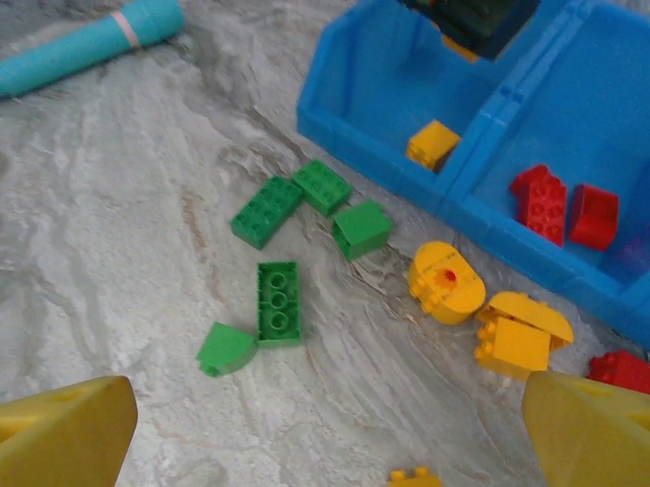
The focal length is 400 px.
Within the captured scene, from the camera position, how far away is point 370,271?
33.9cm

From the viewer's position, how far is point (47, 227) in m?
0.345

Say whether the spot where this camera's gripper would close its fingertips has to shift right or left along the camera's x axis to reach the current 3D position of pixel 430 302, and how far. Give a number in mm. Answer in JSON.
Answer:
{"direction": "right", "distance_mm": 79}

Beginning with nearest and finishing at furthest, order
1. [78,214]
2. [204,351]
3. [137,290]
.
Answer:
1. [204,351]
2. [137,290]
3. [78,214]

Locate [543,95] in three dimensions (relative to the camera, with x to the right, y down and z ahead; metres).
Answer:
(0.239, -0.163, 0.431)

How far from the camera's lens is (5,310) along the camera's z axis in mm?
309

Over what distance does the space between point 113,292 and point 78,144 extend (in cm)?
17.2

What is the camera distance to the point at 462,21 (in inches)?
7.99

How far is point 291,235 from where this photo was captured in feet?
1.155

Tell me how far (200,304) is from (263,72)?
28.1cm

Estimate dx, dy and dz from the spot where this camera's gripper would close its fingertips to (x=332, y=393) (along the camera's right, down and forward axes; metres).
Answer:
(0.004, 0.074, 0.197)

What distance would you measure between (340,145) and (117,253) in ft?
0.702

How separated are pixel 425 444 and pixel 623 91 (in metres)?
0.380

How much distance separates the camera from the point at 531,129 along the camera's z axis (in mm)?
423

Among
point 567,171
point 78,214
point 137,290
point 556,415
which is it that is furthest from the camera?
point 567,171

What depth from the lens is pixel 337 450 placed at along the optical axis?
0.273 m

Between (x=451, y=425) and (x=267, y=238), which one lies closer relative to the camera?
(x=451, y=425)

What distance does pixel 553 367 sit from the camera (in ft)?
1.001

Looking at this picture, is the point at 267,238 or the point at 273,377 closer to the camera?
the point at 273,377

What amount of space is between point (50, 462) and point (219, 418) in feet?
0.757

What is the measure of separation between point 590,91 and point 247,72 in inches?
14.42

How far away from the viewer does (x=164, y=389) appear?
0.940 feet

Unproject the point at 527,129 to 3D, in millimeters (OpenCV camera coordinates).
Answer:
(216, -123, 423)

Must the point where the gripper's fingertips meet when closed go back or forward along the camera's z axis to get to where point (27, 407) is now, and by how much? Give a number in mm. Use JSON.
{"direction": "back", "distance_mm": 19}

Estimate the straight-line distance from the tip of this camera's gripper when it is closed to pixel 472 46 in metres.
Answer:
0.210

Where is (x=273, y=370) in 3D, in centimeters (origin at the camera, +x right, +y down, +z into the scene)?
(-3.9, 9.5, 29.6)
